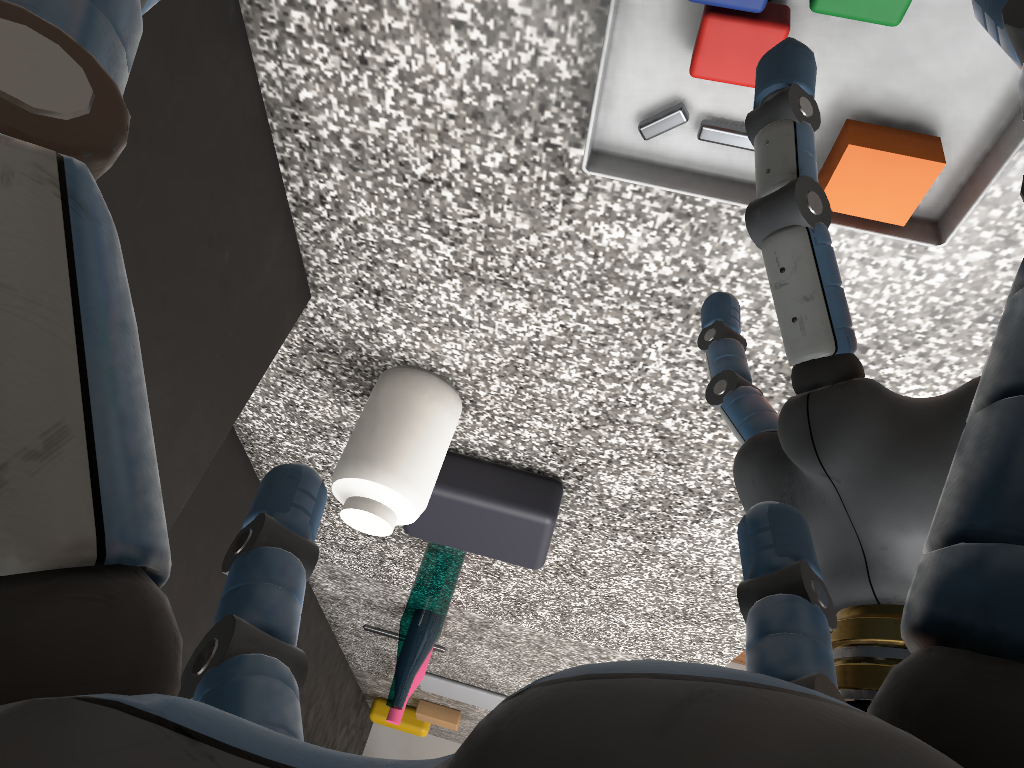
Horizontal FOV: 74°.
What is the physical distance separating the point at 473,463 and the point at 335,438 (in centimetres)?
22.1

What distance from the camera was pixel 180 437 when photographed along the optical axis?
1.827ft

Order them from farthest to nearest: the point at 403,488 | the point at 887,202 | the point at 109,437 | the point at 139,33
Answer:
the point at 403,488
the point at 887,202
the point at 139,33
the point at 109,437

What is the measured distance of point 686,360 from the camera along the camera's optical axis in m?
0.671

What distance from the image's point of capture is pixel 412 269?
2.192 feet

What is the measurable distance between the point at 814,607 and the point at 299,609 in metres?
0.137

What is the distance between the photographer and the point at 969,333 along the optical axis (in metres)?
0.560

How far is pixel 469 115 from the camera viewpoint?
0.519 meters

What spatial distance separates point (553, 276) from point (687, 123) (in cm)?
19.2

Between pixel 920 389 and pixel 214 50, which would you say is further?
pixel 920 389

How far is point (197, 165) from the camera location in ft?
1.617

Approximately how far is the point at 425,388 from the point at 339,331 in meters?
0.119

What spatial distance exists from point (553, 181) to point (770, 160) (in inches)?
12.42

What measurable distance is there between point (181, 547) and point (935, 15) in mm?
1027

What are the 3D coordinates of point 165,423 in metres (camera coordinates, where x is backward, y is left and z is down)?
(-0.532, 0.272, 0.031)

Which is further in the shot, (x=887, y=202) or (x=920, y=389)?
(x=920, y=389)

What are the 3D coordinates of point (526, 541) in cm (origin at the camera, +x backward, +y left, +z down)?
(-92.8, -2.0, 21.6)

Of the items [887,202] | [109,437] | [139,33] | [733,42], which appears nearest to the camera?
[109,437]

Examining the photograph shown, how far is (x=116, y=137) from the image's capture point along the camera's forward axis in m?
0.078

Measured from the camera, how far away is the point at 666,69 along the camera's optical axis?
45.2cm

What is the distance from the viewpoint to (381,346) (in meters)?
0.781

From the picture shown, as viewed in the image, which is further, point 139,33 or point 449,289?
point 449,289

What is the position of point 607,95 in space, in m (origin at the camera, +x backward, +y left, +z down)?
(-0.476, -0.067, -0.203)
